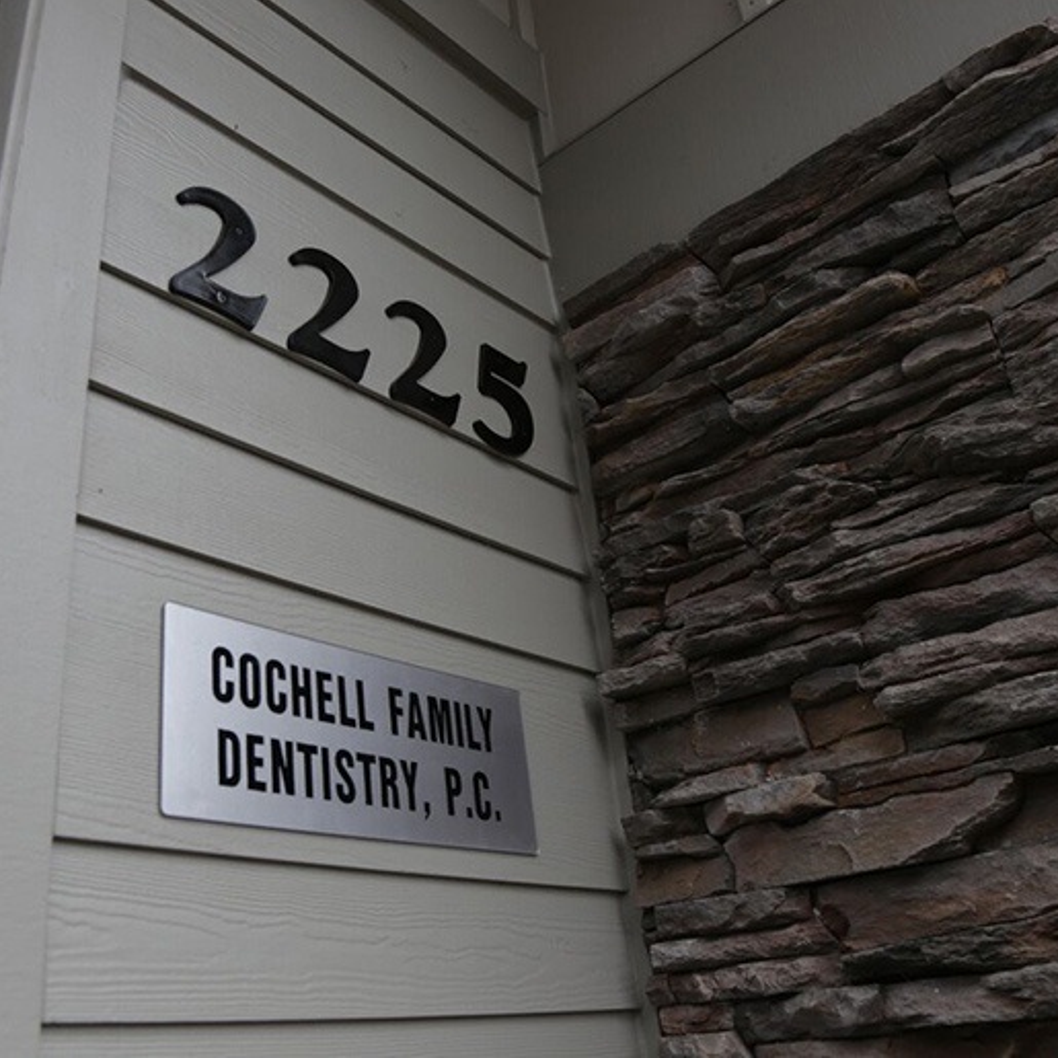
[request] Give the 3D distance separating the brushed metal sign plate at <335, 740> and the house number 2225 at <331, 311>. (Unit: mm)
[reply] The distance is about 434 millimetres.
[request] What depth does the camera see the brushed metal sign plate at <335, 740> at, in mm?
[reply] It's roughly 1077 millimetres from the lens.
